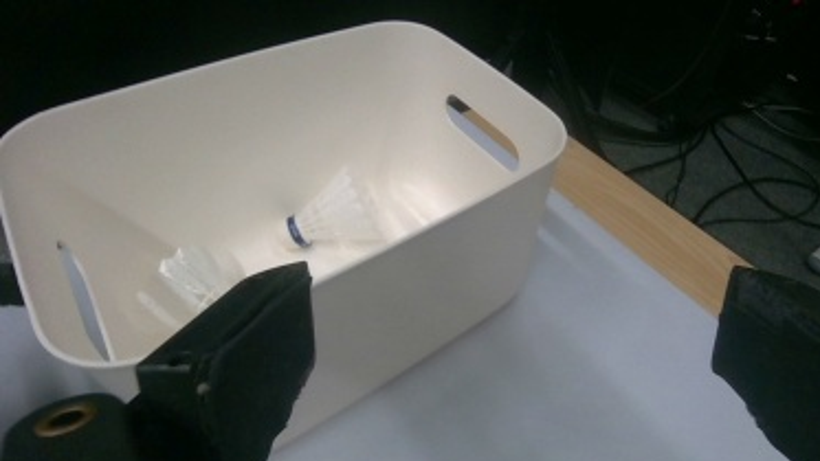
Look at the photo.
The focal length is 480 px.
Prompt: Moving the white bin at (165, 165) which way, right or left, would make it less off-centre in the picture?
Response: Right.

Prompt: Which side border of the image, right or left, has more space between it and the white bin at (165, 165)?
Response: Right.

